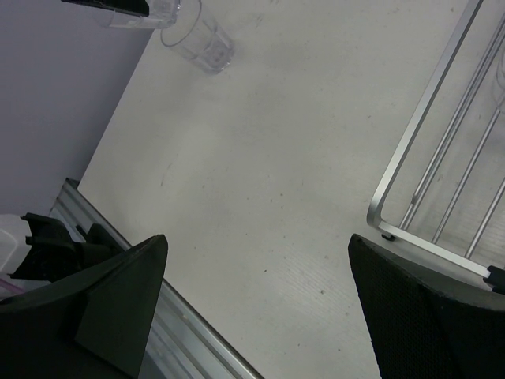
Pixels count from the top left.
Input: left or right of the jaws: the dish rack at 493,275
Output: For the dish rack at 493,275, it's right.
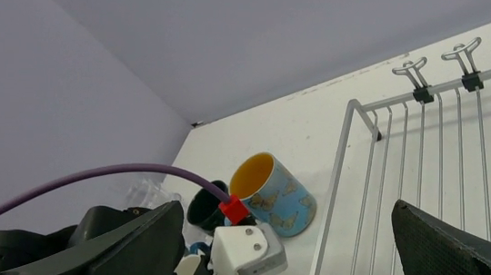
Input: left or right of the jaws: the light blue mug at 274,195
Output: For the light blue mug at 274,195, it's left.
